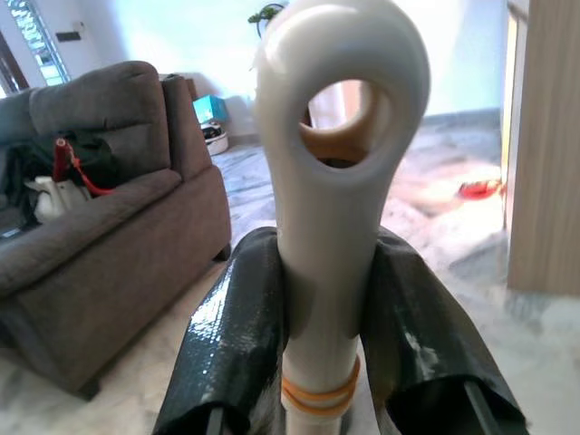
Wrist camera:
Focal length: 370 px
depth reading for the broom handle near (331, 227) (millimetres): 67
less depth (the point at (314, 420) vs the point at (30, 275)): point at (314, 420)
camera depth of the point at (322, 275) (millimetres): 74
the point at (29, 344) range from camera (millimetres): 974
the point at (304, 269) depth (millimetres): 74
the point at (314, 245) distance to camera (millimetres): 70
